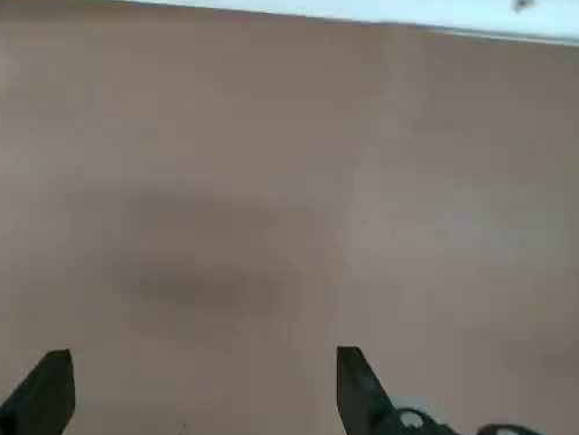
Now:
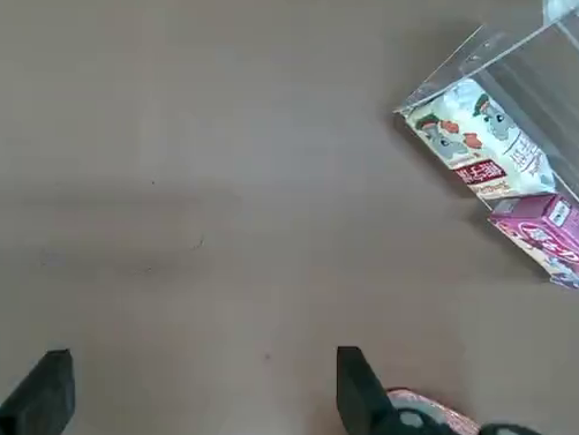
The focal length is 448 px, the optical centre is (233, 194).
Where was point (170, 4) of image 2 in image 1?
[402, 106]
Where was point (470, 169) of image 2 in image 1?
out of view
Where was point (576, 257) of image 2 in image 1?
out of view
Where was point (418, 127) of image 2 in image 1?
out of view
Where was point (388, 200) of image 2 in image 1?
out of view
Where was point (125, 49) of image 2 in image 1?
[328, 163]
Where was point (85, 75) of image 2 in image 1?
[267, 194]
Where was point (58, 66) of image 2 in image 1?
[231, 176]
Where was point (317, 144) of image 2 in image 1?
out of view
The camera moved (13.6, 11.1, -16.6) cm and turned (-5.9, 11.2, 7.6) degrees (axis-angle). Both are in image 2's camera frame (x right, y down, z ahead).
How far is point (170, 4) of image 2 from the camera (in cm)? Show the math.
In image 1: (402, 106)
Lens distortion: small
Without the rotation = (402, 106) rotated by (5.9, -11.2, -7.6) degrees = (296, 47)
Disparity in x = 296 − 170 = 126 px
Pixels from centre = 296 − 233 = 63 px
Depth = (focal length × move right − pixels from centre × move ahead) / disparity = (448 × 13.6 − 63 × (-16.6)) / 126 = (6092.8 − (-1045.8)) / 126 = 7138.6 / 126 = 56.7 cm
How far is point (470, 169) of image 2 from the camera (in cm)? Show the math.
In image 1: out of view, so can't triangulate
Depth by eye ≈ 51.7 cm
